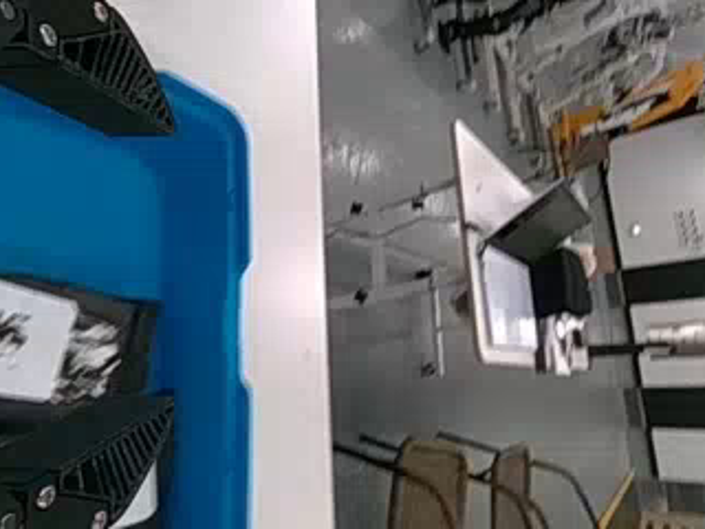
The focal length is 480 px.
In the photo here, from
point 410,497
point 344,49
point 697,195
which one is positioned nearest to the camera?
point 410,497

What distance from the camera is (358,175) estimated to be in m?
2.10

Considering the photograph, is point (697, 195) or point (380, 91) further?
point (697, 195)

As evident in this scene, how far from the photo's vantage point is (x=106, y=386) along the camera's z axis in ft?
0.92

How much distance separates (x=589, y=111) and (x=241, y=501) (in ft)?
19.55

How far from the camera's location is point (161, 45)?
1.333 ft

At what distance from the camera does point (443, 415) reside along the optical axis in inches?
93.99

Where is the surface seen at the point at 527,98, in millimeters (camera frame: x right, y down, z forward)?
(1834, -1747, 5004)

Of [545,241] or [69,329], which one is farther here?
[545,241]

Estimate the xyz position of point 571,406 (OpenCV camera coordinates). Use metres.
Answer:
(2.142, 1.391, 4.680)

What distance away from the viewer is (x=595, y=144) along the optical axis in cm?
439.3

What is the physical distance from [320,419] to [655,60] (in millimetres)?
5121

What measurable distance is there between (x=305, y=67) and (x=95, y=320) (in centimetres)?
41.6

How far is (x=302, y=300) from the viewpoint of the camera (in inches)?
19.74

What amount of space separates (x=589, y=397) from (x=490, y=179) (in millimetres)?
5006

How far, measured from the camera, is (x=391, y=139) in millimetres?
2434

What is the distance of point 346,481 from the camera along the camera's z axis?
166.8 cm

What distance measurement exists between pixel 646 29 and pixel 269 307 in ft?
14.07

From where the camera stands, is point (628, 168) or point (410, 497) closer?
point (410, 497)

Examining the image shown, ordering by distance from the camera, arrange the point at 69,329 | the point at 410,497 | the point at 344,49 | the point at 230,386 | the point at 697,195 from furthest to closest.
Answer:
the point at 697,195
the point at 344,49
the point at 410,497
the point at 230,386
the point at 69,329

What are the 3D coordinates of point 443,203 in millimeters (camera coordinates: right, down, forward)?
(546, -364, 2873)

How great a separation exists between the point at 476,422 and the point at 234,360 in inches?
104.52

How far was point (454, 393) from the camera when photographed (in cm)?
254.4
